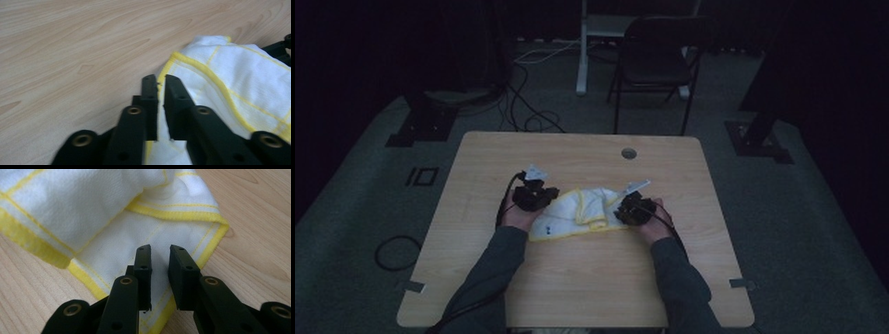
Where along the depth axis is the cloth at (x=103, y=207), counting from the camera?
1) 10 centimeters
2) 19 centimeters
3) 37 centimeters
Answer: 1) 10 centimeters
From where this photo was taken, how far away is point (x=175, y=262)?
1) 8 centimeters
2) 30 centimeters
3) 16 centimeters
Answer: 1) 8 centimeters
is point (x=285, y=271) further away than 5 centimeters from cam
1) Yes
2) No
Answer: 1) Yes
